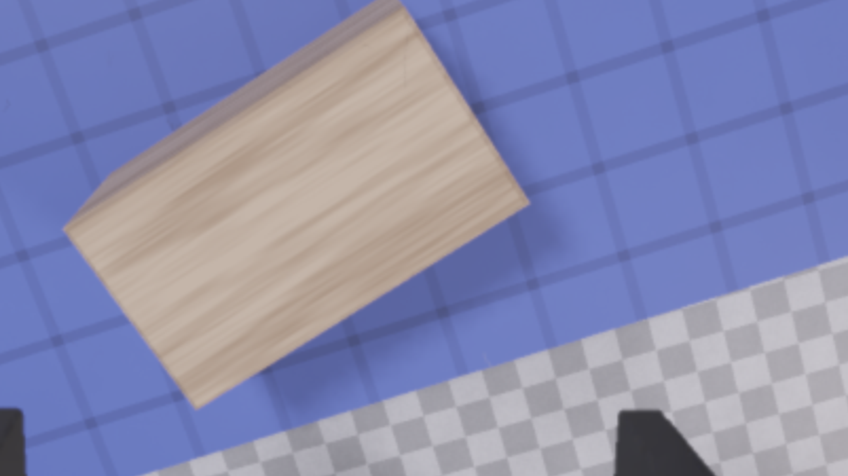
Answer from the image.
Lateral shift needed to align the end effector with the block located at (295, 202), in centimeters? Count left as positive. -> 0.5
Distance from the jaw tips to the block located at (295, 202) along the approach axis, in centimeters? -> 6.5
Do we move right or left to line up with the point at (223, 24)? -> left
The block located at (295, 202): how far above or below the gripper axis, as the wrist camera sees it, in centimeters? Use signs: + is up. -> 1.8
From the tips of the fingers, how far forward along the approach axis is the point at (223, 24), in centimeters? -> 11.4
